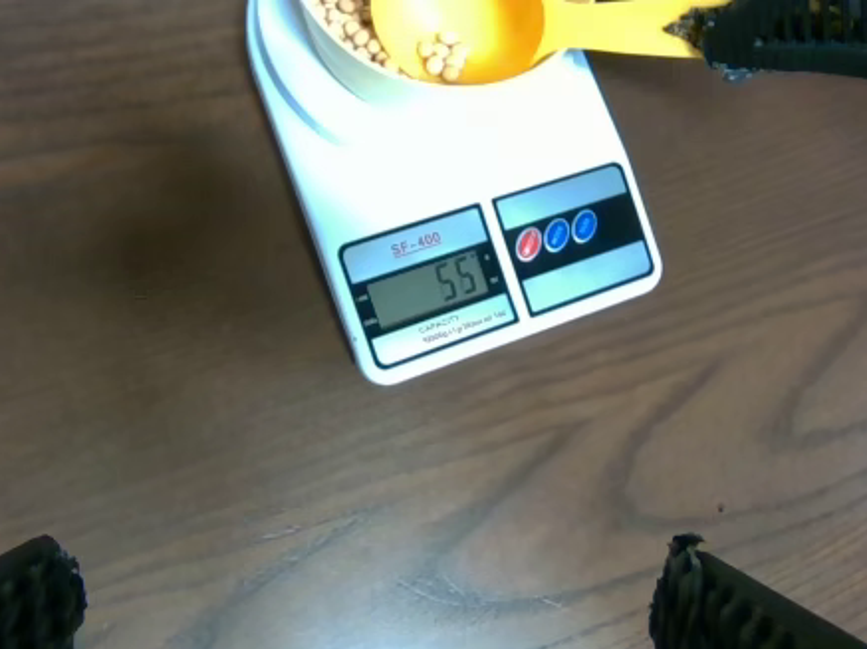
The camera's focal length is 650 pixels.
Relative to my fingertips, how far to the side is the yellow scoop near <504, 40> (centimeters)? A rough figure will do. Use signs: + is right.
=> 5
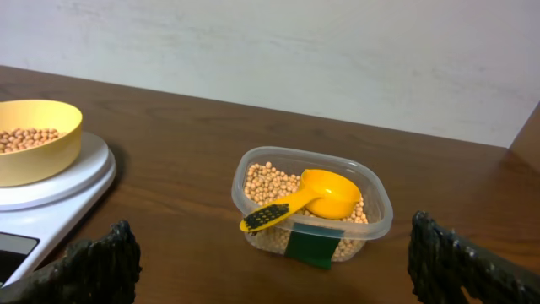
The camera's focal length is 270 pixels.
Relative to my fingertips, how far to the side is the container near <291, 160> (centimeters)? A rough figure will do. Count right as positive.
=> 3
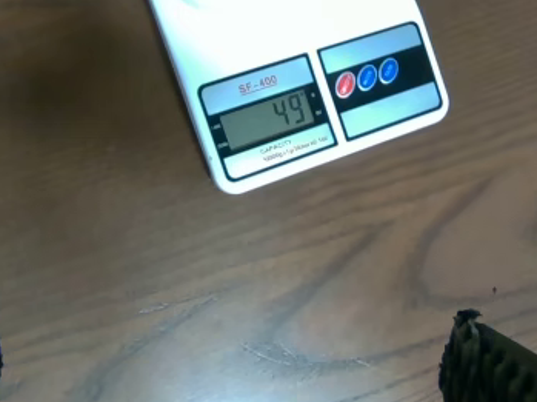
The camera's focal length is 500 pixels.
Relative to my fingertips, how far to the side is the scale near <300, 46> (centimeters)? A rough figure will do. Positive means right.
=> 4
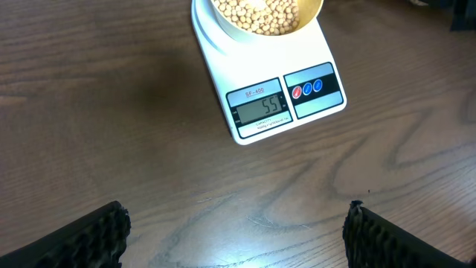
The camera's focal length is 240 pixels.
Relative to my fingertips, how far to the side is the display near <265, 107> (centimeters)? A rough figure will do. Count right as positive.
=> 3
